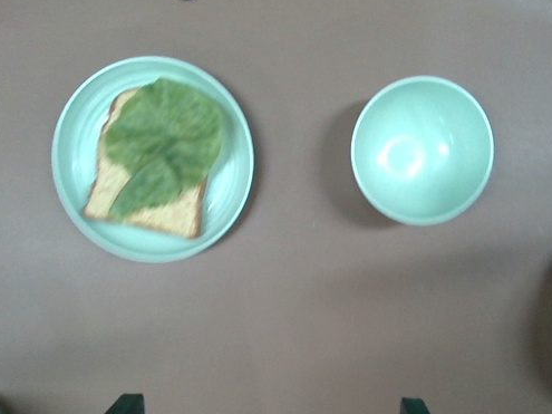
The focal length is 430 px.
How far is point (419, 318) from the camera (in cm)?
47.5
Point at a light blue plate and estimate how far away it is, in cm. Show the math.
Position in the image: (85, 114)
Opposite edges: (153, 57), (153, 261)
Apparent size = 261 - 57 = 204 px
Actual size ~ 20.3 cm
Distance = focal length * actual size / apparent size = 430 * 20.3 / 204 = 42.8 cm
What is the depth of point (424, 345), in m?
0.48
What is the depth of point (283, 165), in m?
0.46
